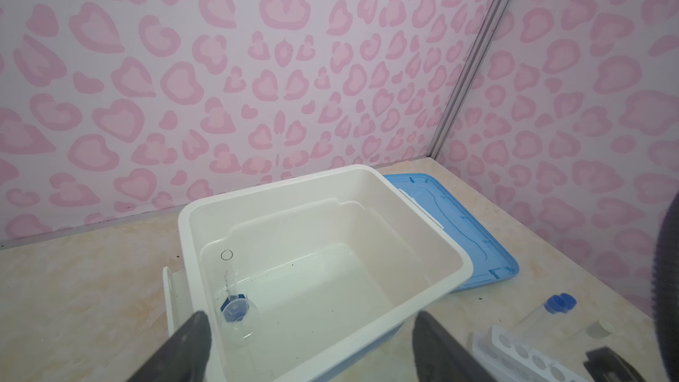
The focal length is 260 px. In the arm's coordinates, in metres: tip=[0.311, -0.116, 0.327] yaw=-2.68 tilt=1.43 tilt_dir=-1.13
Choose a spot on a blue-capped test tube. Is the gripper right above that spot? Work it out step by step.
Blue-capped test tube: at (557, 303)
Where the gripper would land: below the image
Offset right in the image ≈ 0.332 m
Offset up in the image ≈ 0.126 m
Image right, in the arm's axes = (cos(yaw), sin(yaw)) = (cos(-2.68), sin(-2.68)) = (-0.895, -0.445)
Image up, in the arm's axes = (-sin(yaw), cos(yaw)) = (0.445, -0.895)
Move = offset right * image right + offset up * image up = 0.332 * (-0.895, -0.445) + 0.126 * (0.445, -0.895) = (-0.241, -0.261) m
Goal = tip + move = (0.311, -0.116) + (-0.241, -0.261) = (0.070, -0.377) m
Distance to move = sqrt((-0.241)^2 + (-0.261)^2) = 0.355 m
Lined up (within 0.02 m)? 0.355 >= 0.02, so no
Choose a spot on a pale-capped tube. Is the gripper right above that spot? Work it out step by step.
Pale-capped tube: at (598, 330)
Where the gripper would land: below the image
Offset right in the image ≈ 0.368 m
Offset up in the image ≈ 0.102 m
Image right, in the arm's axes = (cos(yaw), sin(yaw)) = (cos(-2.68), sin(-2.68)) = (-0.895, -0.445)
Image up, in the arm's axes = (-sin(yaw), cos(yaw)) = (0.445, -0.895)
Move = offset right * image right + offset up * image up = 0.368 * (-0.895, -0.445) + 0.102 * (0.445, -0.895) = (-0.284, -0.255) m
Goal = tip + move = (0.311, -0.116) + (-0.284, -0.255) = (0.027, -0.371) m
Distance to move = sqrt((-0.284)^2 + (-0.255)^2) = 0.382 m
Lined up (within 0.02 m)? 0.382 >= 0.02, so no
